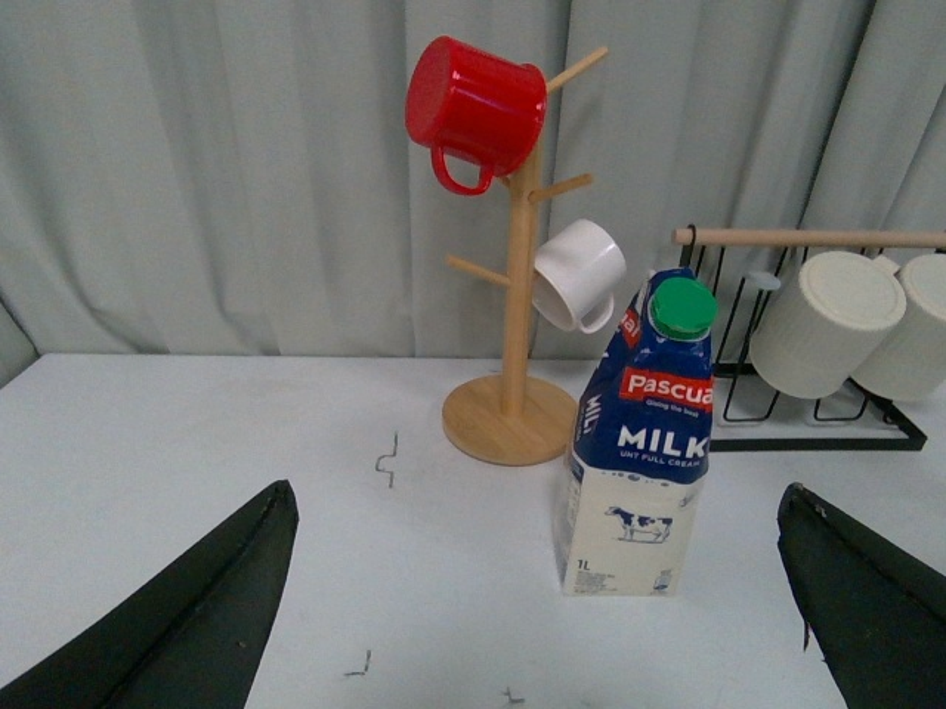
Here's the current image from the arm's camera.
Compare the red mug and the wooden mug tree: which one is farther from the gripper's fingertips?
=> the wooden mug tree
Is my hand over to the right of the cup?
=> nope
Considering only the image's vertical axis, to reach the cup, which way does the wooden mug tree need to move?
=> up
